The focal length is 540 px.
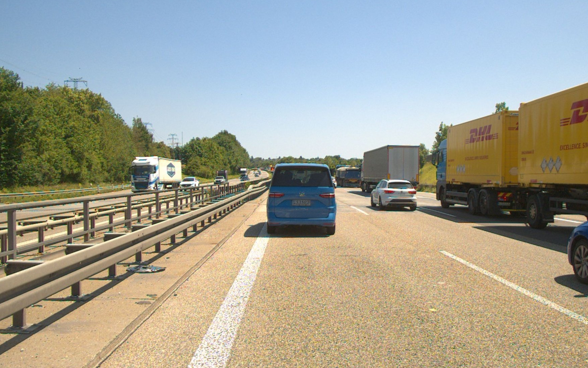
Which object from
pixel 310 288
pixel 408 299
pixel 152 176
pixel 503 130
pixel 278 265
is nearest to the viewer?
pixel 408 299

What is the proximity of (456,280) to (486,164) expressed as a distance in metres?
14.9

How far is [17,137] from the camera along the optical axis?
52189 millimetres

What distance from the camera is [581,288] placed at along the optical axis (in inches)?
303

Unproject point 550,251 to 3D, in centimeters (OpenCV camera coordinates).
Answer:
(552, 140, 1163)

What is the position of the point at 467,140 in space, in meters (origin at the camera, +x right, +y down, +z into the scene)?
(7.84, -1.89, 24.41)

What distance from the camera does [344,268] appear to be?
927 centimetres

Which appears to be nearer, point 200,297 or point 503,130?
point 200,297

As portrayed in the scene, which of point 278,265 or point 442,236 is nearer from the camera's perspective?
point 278,265

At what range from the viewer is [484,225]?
18129mm

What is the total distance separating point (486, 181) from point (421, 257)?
13323 mm

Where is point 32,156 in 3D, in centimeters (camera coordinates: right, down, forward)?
(-2700, -269, 5667)

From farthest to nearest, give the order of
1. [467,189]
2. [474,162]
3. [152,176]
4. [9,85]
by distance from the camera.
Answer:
[152,176] → [9,85] → [467,189] → [474,162]

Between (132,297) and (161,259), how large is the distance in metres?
2.87

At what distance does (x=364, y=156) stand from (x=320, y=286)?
49.9 meters

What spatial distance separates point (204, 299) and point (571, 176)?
12.2 m

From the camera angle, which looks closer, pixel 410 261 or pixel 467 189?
pixel 410 261

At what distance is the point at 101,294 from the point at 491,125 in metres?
18.2

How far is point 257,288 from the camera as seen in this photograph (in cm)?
756

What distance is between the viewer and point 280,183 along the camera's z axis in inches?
554

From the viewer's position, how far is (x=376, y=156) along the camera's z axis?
4903cm

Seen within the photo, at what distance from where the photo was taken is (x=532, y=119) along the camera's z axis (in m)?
17.6

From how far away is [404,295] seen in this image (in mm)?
7099
